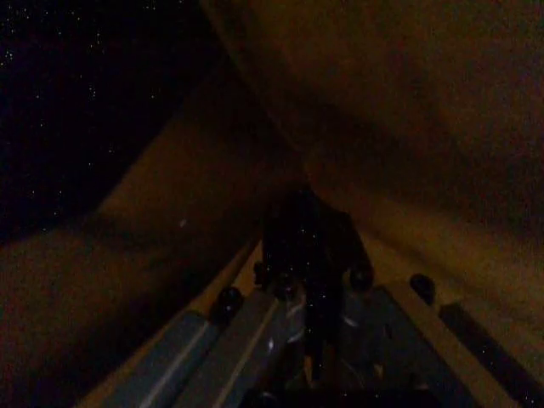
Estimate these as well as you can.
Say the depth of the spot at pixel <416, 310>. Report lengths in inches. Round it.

3 in.

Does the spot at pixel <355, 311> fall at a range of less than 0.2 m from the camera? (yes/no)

Yes.

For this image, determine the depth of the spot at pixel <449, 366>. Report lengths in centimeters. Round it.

Somewhere near 6 cm.

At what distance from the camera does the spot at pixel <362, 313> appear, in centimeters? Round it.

About 9 cm.

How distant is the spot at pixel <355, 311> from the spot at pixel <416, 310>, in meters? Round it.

approx 0.02 m

